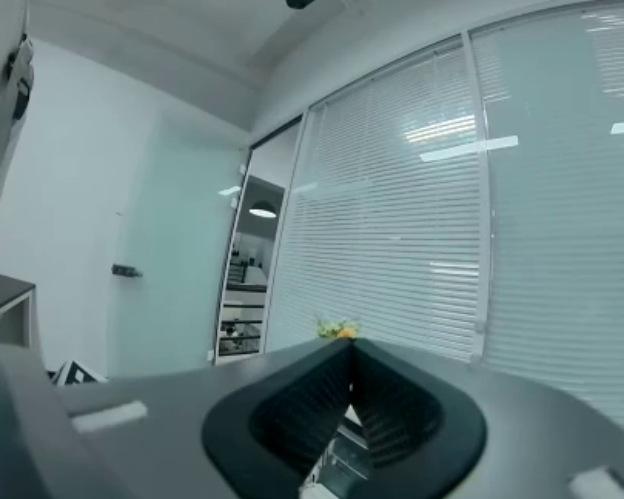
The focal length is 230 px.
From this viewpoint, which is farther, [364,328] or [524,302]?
[364,328]

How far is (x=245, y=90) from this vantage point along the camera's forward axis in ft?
6.92

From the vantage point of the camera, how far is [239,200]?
7.033 ft

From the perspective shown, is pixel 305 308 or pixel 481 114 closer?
pixel 481 114

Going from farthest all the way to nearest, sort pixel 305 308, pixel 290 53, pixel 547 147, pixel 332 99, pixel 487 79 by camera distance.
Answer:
pixel 290 53 → pixel 332 99 → pixel 305 308 → pixel 487 79 → pixel 547 147

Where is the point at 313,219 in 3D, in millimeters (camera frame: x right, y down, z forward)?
(6, -155, 1199)

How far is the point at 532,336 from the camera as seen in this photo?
0.43 meters

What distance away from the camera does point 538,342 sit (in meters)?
0.41

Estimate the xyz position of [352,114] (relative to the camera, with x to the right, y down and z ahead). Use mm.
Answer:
(201, -730, 1124)

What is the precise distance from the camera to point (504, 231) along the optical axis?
52.1 centimetres

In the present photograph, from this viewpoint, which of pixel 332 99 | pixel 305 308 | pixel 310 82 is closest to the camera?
pixel 305 308

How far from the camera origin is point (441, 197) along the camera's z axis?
0.69 metres

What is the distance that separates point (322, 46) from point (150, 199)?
1.86 m

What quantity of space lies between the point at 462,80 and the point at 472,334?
936mm

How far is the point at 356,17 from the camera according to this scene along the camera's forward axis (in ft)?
4.12

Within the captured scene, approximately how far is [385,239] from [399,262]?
0.358ft

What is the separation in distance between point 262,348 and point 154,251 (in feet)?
3.87

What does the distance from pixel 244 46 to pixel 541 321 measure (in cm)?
306.7

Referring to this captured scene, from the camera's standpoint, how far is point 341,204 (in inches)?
41.95

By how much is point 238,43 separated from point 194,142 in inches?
47.94

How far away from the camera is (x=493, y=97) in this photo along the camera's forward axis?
554 millimetres

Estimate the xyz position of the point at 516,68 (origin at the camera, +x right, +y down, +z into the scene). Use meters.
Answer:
(0.701, -0.636, 0.479)

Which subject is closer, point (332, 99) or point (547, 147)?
point (547, 147)
